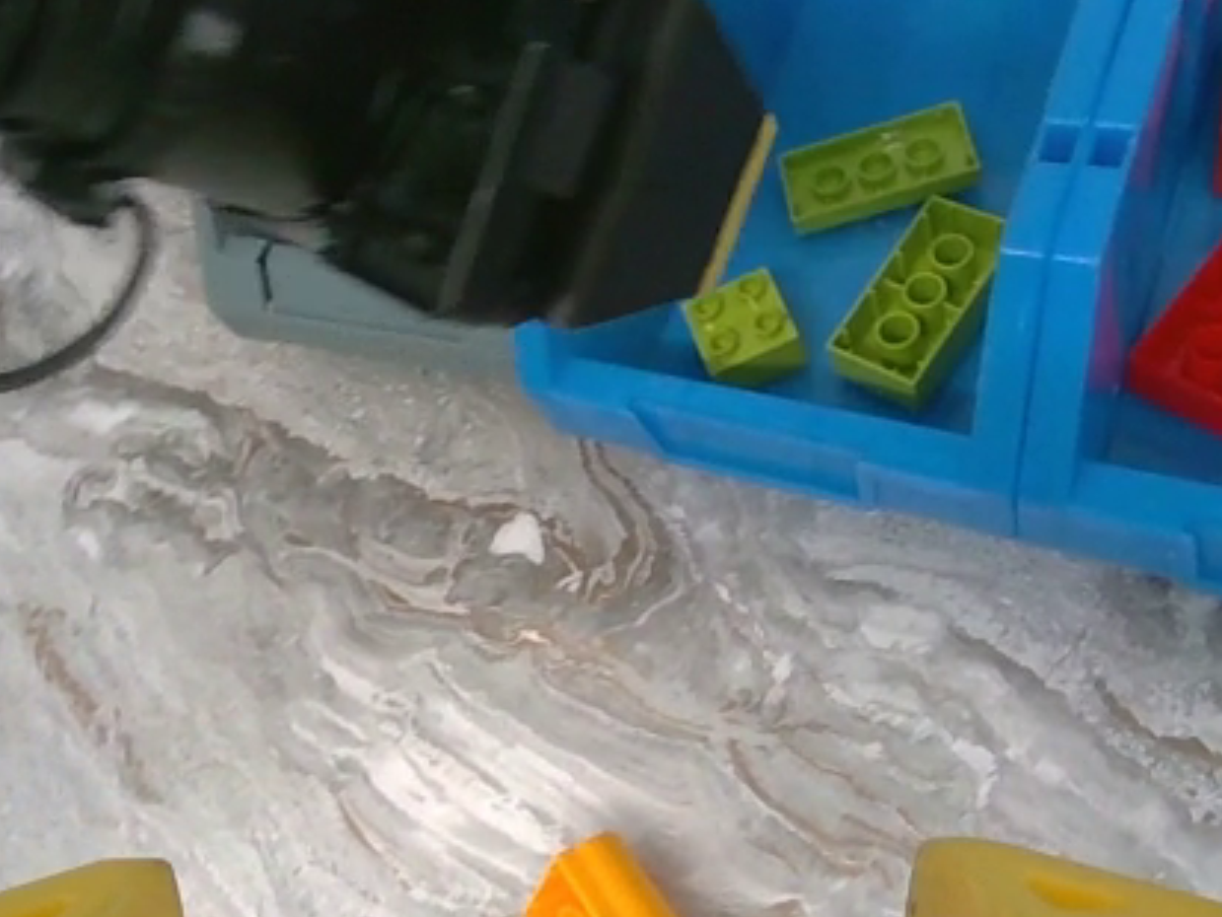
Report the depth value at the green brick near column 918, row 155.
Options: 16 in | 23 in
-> 16 in
